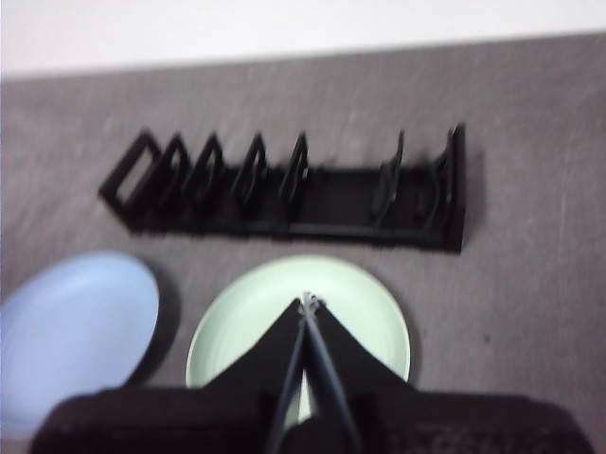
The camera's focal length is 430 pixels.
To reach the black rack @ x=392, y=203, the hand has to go right.
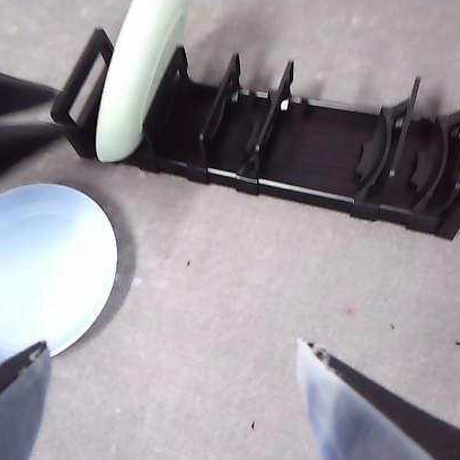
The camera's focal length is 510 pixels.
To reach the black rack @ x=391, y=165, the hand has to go right.
